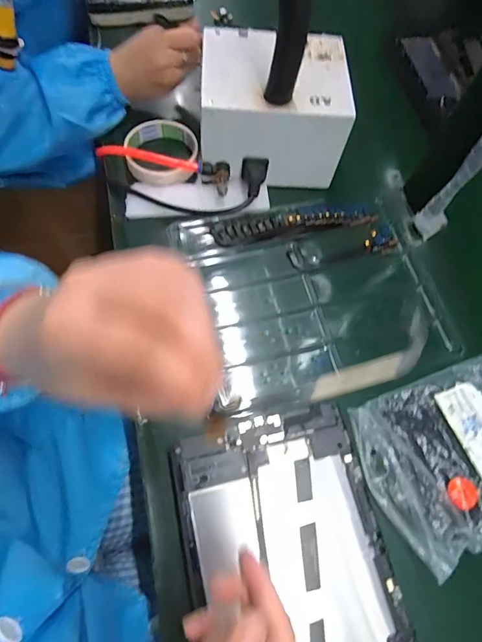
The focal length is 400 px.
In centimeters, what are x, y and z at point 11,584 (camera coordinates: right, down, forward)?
(-15.6, 17.9, 27.2)

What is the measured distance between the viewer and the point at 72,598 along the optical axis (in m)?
0.314

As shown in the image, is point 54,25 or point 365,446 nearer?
point 365,446

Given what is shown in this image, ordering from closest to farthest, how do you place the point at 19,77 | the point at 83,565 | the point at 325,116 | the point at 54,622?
the point at 54,622 → the point at 83,565 → the point at 325,116 → the point at 19,77

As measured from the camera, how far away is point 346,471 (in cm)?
33.8

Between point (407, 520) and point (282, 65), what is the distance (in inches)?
16.20

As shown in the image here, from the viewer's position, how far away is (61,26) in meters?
0.551

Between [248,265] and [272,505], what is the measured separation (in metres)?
0.237

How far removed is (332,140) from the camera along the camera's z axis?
0.413 m

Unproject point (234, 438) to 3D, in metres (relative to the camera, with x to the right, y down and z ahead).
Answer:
(-0.005, 0.099, 0.339)

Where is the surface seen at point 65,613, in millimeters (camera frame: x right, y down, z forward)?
(-131, 219, 299)

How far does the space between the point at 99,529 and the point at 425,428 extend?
0.328 meters

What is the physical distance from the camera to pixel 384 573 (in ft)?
1.017

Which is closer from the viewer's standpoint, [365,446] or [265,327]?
[365,446]

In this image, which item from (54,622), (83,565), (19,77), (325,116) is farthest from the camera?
(19,77)

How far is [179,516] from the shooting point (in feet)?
1.048

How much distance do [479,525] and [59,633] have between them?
33.9 centimetres

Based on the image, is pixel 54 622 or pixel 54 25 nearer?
pixel 54 622

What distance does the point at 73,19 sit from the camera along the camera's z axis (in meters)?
0.554

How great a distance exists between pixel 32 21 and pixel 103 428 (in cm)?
52.7

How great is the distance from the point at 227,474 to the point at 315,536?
0.084 meters

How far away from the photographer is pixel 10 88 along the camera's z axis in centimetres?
44.2

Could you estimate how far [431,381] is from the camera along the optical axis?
384 millimetres
